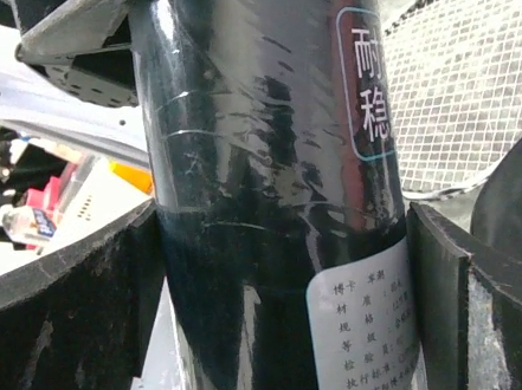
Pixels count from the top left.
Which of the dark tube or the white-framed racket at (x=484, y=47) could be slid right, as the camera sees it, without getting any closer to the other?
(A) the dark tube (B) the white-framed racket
(B)
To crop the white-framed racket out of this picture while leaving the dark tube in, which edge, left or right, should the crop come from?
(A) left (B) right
(B)
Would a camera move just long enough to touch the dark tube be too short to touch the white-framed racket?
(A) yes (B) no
(A)
